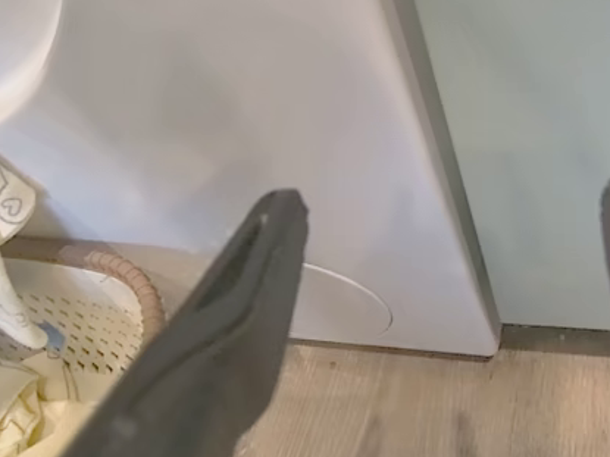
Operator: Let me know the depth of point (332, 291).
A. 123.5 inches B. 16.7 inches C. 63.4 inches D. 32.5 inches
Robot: B
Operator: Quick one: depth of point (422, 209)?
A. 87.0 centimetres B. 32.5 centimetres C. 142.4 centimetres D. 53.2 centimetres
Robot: B
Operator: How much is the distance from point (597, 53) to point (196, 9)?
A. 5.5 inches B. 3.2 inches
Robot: A
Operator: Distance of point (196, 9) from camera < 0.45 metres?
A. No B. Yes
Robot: B
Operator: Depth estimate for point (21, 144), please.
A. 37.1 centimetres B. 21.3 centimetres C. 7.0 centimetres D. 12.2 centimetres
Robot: A
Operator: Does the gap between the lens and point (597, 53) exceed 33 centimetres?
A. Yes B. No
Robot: B
